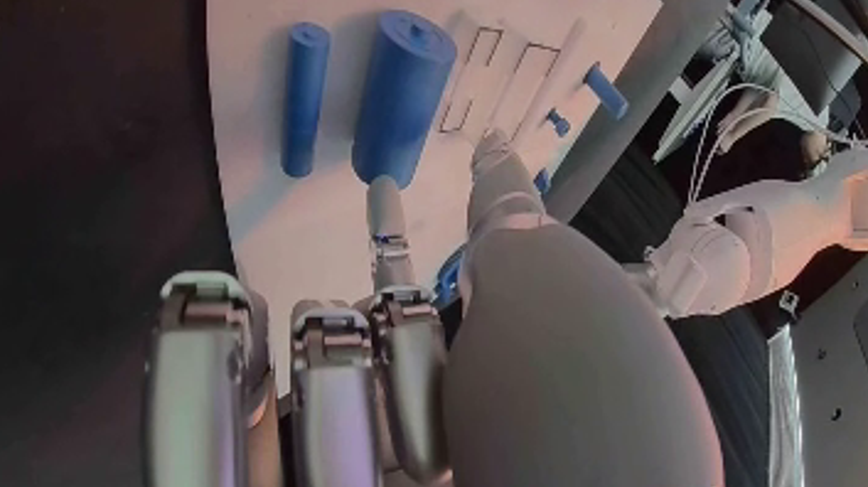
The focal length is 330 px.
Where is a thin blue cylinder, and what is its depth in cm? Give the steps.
Position in the image: (311, 97)
Opposite edges: (298, 178), (310, 23)
Apparent span = √((310 - 298)² + (178 - 23)²) = 155 px
Actual span ≈ 5.1 cm
Distance = focal length × actual span / apparent span = 330 × 5.1 / 155 = 10.9 cm
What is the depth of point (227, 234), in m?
0.14
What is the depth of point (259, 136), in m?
0.12
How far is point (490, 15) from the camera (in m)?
0.15
